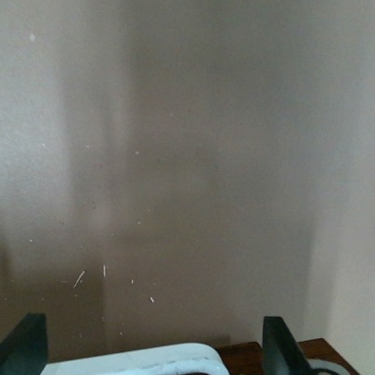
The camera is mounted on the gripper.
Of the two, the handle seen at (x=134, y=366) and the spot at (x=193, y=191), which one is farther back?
spot at (x=193, y=191)
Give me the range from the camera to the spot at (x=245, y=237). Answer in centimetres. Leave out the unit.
32.3
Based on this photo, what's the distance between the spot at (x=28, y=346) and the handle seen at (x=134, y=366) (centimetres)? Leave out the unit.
5.3
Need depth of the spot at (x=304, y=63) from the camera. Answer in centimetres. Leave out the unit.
29.9
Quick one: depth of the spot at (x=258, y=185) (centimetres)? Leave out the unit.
31.4
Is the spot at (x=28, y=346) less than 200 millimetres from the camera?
yes
